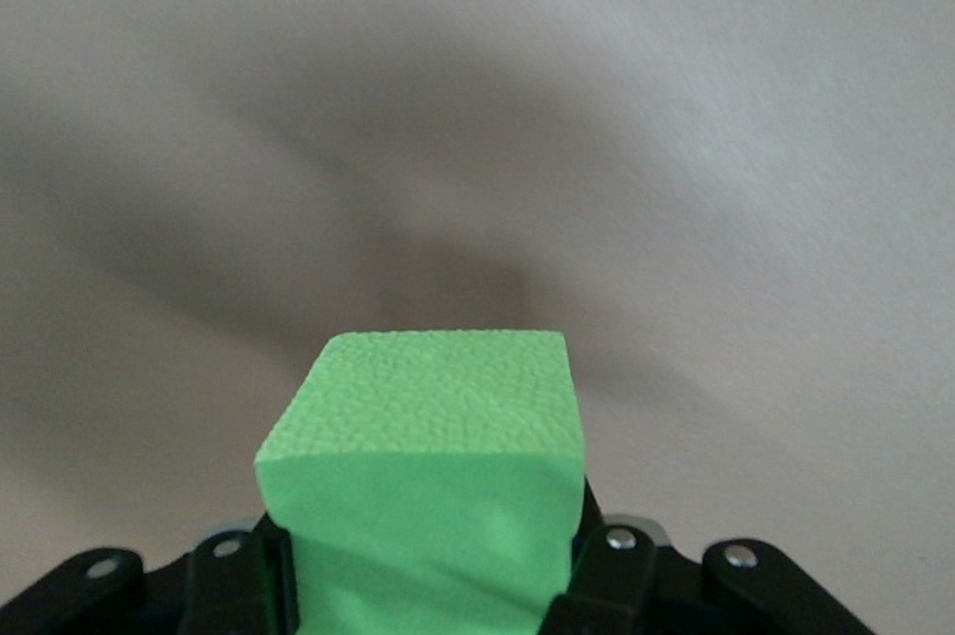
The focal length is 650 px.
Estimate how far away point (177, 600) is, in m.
0.104
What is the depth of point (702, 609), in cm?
10.1
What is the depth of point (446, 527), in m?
0.115
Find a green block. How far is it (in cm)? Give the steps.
Pixel: (421, 471)
Endpoints: (260, 484), (583, 484)
Size in the image = 583 - 260 = 323 px
Physical size ≈ 5.8 cm
Distance = focal length · physical size / size in the image = 650 · 5.8 / 323 = 11.7 cm
